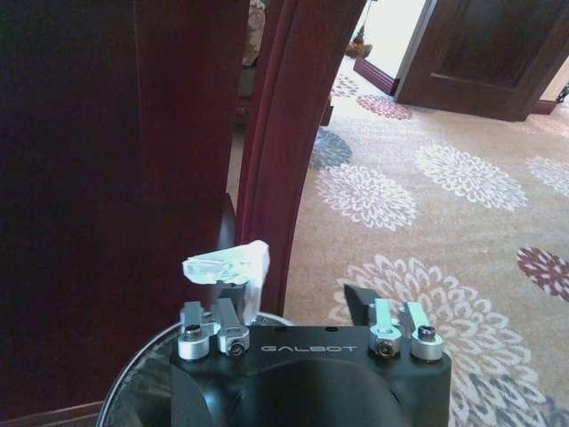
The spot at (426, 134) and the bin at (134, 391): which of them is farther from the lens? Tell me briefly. the spot at (426, 134)
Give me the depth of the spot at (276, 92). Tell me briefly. Maybe 32 cm.
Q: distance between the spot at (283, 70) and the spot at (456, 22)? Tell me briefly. Best guess: 174 cm.
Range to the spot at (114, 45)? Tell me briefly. It's about 57 cm away.
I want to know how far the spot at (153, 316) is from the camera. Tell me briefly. 56 cm from the camera.
